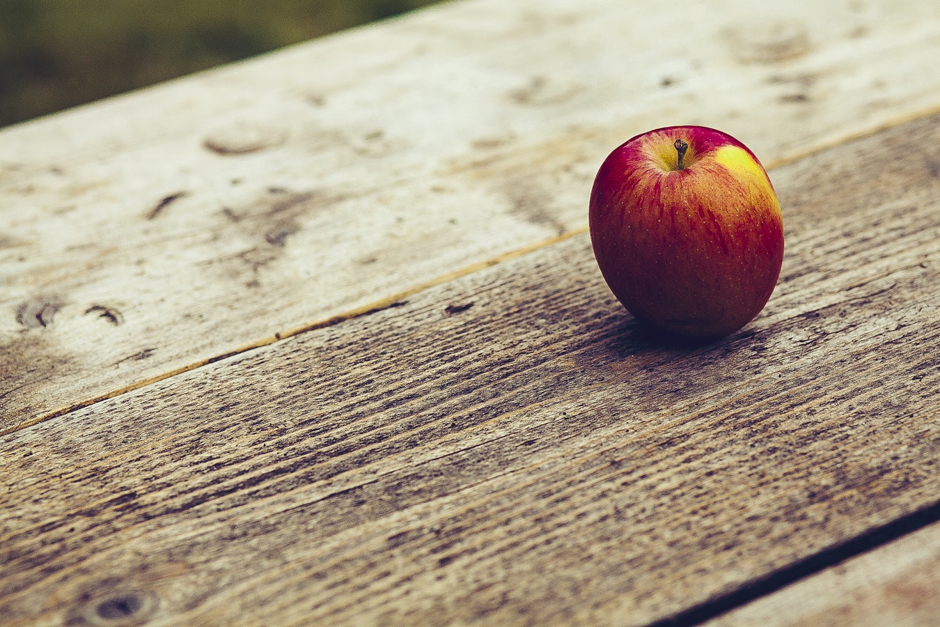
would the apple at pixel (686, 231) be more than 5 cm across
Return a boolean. True
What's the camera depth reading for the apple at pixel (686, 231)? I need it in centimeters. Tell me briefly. In this image, the depth of the apple at pixel (686, 231) is roughly 44.0 cm.
